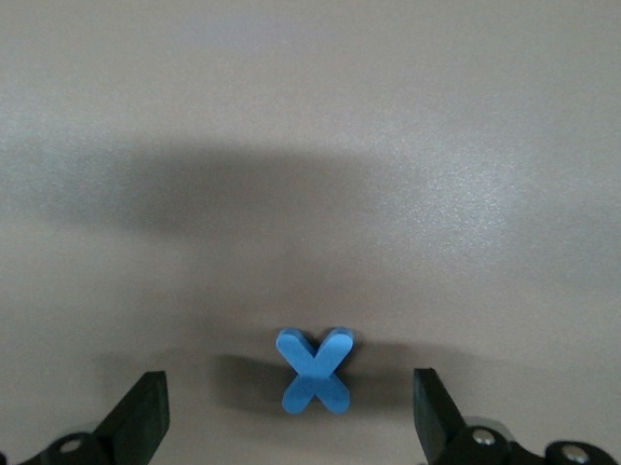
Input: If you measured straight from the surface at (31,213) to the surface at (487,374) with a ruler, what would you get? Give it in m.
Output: About 0.188 m.
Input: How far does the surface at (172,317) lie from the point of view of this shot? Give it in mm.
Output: The surface at (172,317) sits about 165 mm away.
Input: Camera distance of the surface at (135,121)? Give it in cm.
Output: It's roughly 15.9 cm from the lens.
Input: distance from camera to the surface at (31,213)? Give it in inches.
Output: 6.4 in, roughly.
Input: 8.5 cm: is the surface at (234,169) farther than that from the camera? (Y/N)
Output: Y
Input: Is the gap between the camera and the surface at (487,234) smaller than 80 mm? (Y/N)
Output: N
